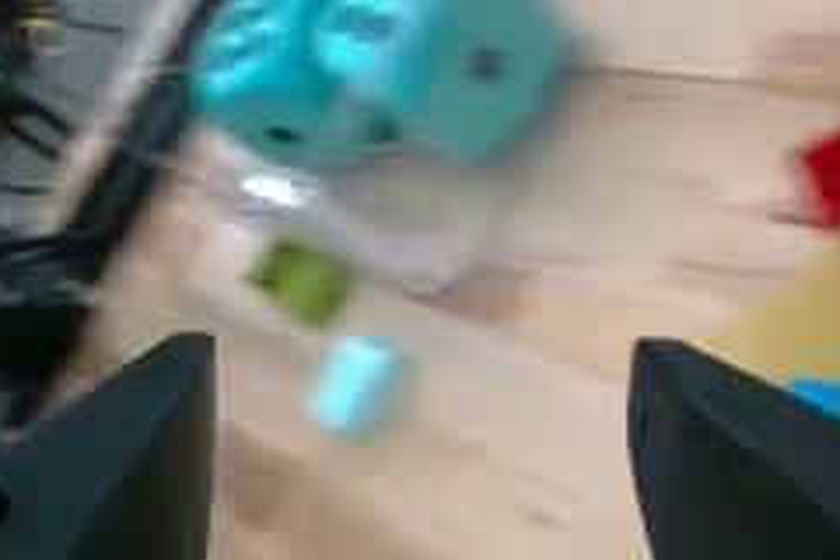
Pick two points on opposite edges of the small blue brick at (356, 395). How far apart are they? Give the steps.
Real size ≈ 4.6 cm
Edge pixels: (337, 435), (384, 341)
Size in the image = √((384 − 337)² + (435 − 341)²) = 105 px
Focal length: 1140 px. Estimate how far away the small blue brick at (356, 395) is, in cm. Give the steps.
Distance = focal length × real size / size in the image = 1140 × 4.6 / 105 = 49.9 cm
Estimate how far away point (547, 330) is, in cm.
45.9
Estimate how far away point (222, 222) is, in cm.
69.6
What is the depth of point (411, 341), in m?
0.516
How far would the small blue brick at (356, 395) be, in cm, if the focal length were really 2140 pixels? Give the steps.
Distance = focal length × real size / size in the image = 2140 × 4.6 / 105 = 93.8 cm
